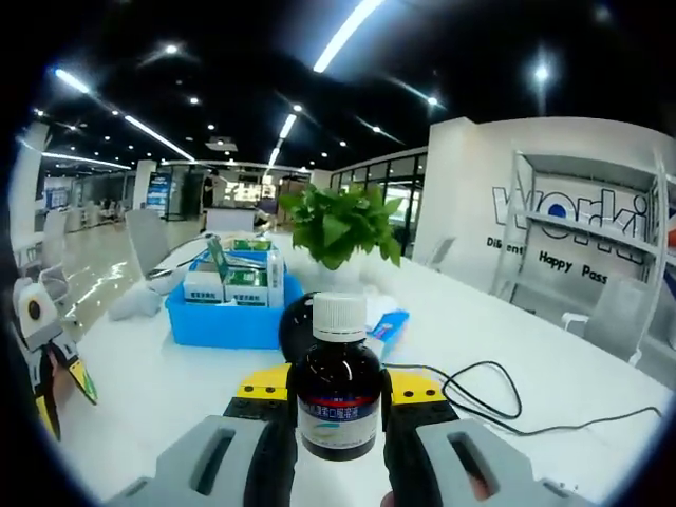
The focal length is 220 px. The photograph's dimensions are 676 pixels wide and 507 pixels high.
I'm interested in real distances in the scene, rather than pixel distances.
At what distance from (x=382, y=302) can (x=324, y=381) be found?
1.015 ft

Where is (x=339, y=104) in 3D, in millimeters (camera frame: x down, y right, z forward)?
(-2580, -121, 3030)

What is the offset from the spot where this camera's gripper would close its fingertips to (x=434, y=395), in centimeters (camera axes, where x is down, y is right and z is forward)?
(-0.2, 2.3, -5.6)

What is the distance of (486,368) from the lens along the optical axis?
0.310 m

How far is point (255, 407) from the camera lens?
0.064m

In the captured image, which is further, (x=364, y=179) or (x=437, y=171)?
(x=364, y=179)

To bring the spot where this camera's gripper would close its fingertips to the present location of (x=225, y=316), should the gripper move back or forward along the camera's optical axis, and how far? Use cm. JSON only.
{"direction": "forward", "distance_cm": 15.3}

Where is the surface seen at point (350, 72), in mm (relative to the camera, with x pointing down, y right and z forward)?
(-2450, 42, 2144)

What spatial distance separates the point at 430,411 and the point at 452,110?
3.534m

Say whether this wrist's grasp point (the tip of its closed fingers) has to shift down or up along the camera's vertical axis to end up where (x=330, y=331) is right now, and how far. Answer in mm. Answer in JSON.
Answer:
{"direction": "up", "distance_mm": 24}

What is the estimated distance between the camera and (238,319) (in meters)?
0.288

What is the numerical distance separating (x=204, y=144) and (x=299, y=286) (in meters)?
6.648

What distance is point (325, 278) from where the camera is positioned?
2.353ft

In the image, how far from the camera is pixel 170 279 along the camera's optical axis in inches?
15.87

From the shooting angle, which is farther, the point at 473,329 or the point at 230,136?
the point at 230,136

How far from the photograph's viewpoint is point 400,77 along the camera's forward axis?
2062 mm

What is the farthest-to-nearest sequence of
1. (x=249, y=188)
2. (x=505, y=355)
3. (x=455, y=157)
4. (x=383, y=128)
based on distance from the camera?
(x=249, y=188) > (x=383, y=128) > (x=455, y=157) > (x=505, y=355)

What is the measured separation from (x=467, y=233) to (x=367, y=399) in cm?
292.0

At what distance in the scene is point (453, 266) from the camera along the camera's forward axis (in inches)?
107.74

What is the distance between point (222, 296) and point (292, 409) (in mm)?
320

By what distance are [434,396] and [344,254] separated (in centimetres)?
51.5

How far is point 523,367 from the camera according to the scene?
0.297m

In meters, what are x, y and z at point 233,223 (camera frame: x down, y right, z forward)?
(-0.780, -2.361, 4.216)

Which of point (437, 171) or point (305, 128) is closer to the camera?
point (437, 171)

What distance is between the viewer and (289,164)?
223.19 inches

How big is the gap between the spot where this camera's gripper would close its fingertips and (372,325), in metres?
0.208

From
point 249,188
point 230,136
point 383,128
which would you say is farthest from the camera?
point 249,188
